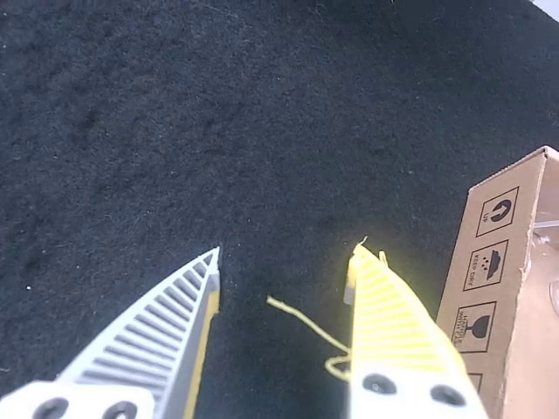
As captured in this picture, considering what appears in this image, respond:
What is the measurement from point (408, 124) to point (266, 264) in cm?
12.8

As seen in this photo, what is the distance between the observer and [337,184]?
214mm

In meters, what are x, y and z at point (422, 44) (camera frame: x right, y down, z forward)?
(0.105, -0.110, 0.273)

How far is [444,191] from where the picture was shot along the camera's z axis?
0.759 feet

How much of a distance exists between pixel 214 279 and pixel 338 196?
0.108m

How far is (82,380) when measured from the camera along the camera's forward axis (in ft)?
0.261

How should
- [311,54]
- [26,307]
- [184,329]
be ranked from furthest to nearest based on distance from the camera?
[311,54] > [26,307] > [184,329]

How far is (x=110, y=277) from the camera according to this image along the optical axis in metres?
0.167

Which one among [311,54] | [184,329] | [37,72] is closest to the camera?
[184,329]

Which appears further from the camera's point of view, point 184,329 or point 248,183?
point 248,183

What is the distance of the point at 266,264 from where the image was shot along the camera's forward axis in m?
0.187

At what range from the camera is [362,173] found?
8.69 inches

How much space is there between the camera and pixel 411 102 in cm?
25.0

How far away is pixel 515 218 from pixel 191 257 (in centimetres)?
15.1

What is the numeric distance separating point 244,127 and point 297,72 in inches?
2.09

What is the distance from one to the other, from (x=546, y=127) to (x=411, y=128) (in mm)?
112

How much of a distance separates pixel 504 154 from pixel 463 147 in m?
0.031

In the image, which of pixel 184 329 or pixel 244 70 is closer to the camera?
pixel 184 329

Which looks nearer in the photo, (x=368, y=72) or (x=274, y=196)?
(x=274, y=196)

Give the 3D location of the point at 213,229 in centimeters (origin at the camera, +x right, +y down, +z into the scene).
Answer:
(-2.6, 1.2, 18.6)

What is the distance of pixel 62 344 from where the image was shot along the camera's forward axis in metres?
0.154

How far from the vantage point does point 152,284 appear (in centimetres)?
17.0

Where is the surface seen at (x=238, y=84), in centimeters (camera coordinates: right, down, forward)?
(-1.7, -6.7, 22.0)
